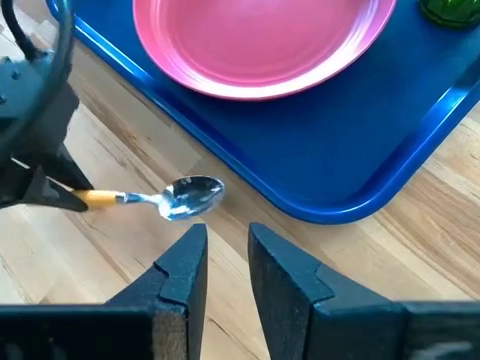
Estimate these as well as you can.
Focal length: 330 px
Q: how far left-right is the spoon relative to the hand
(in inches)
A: 0.8 inches to the left, roughly.
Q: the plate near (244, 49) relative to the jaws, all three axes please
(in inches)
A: Head 1.3 inches to the right, 2.6 inches up and 10.1 inches forward.
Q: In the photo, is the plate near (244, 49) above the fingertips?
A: Yes.
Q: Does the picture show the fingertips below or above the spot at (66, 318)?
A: In the picture, the fingertips are above the spot at (66, 318).
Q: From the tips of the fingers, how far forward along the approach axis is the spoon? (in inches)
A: Approximately 6.0 inches.
